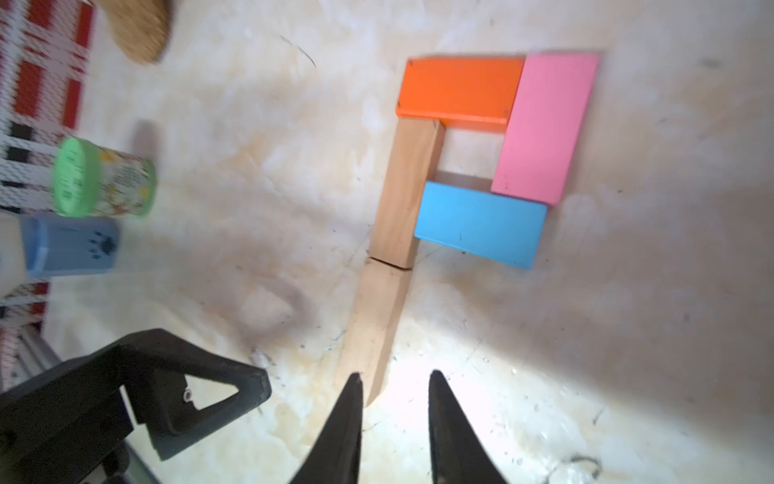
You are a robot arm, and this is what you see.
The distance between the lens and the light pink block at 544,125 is 12.0 cm.
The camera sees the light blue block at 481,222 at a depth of 13.0 cm.
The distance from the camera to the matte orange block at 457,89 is 13.7 cm.
